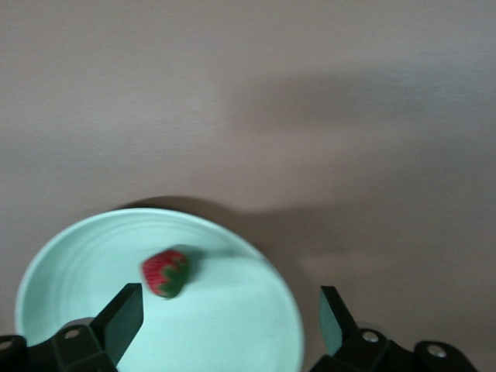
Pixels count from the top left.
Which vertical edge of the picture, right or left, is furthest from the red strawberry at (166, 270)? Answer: right
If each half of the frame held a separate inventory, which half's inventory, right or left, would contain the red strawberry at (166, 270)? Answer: left
